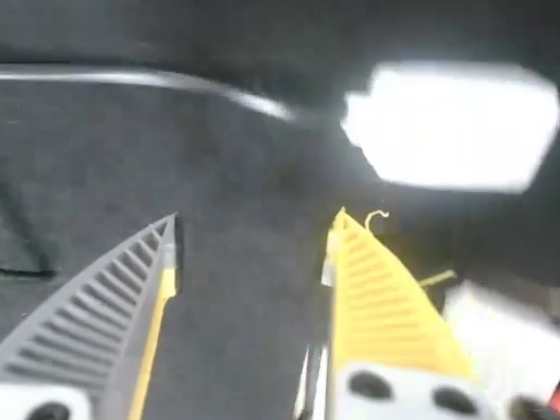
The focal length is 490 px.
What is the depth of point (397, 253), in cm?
18.6
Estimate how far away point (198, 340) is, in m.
0.20
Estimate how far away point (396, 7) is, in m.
0.14
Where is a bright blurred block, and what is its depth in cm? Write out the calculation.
Pixel: (452, 126)
Edge pixels: (342, 121), (558, 130)
Size in pixels = √((558 - 342)² + (130 - 121)²) = 216 px
True size ≈ 7.3 cm
Depth = focal length · true size / size in pixels = 490 · 7.3 / 216 = 16.6 cm
